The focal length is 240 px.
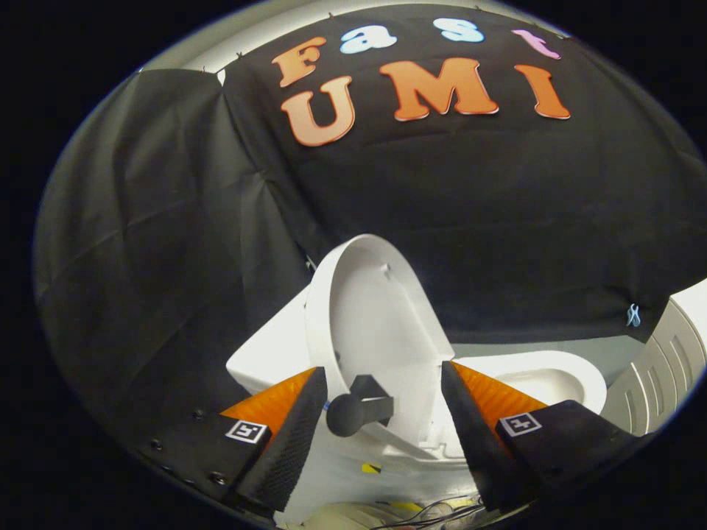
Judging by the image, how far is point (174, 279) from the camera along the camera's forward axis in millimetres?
749

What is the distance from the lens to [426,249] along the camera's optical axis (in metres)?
0.997

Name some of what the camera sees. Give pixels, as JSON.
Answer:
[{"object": "white cistern", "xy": [268, 350]}, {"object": "white toilet lid", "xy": [375, 316]}, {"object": "black knob handle", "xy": [354, 411]}]

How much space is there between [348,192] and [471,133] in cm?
58.0

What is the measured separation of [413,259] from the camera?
3.445 feet

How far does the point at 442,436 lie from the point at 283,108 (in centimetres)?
143.1

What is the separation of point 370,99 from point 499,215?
745 mm

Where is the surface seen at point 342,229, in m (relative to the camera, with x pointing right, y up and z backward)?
(-0.055, 0.191, -1.115)

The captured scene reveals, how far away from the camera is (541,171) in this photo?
647mm

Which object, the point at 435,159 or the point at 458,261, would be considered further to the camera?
the point at 458,261

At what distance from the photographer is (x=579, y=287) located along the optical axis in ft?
2.459

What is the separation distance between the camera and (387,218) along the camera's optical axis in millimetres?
992

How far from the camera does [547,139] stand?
0.572m

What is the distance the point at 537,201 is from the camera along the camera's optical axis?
70.7cm

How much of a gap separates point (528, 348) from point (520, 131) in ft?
3.749

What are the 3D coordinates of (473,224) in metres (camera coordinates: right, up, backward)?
(0.472, 0.189, -0.861)

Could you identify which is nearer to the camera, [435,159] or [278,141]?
[435,159]

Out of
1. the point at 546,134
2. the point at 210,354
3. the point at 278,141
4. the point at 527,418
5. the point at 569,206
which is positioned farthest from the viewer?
the point at 278,141
